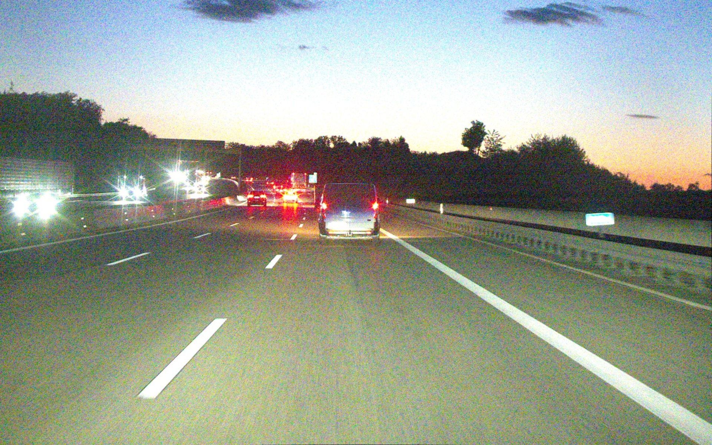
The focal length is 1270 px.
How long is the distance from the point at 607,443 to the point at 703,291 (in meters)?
13.1

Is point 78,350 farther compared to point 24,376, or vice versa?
point 78,350

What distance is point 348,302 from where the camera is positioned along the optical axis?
60.8ft

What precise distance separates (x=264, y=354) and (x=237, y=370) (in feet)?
4.11

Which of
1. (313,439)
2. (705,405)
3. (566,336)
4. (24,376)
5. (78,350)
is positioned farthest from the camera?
(566,336)

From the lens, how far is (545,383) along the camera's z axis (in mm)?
10719

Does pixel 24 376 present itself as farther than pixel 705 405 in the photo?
Yes

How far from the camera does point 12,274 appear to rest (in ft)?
75.7

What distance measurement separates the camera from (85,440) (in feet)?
26.1

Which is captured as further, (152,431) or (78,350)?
(78,350)

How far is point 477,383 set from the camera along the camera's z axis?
417 inches

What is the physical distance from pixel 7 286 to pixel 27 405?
465 inches

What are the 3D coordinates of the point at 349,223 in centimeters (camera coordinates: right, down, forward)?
(-14, 18, 3897)

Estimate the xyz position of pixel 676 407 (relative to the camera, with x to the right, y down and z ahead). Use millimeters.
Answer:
(2405, 1406, 9471)

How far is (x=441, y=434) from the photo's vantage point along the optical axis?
8.29 meters

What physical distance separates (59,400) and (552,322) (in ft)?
26.2

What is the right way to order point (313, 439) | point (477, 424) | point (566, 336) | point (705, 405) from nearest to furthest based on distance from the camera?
point (313, 439), point (477, 424), point (705, 405), point (566, 336)

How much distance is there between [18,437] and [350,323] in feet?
25.9

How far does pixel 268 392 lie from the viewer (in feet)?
33.0

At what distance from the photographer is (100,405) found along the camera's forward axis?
9.35 metres

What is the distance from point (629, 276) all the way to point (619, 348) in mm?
11230

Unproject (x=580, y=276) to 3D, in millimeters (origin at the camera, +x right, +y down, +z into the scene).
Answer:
(4475, 1141, 25114)

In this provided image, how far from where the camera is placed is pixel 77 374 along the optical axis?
429 inches
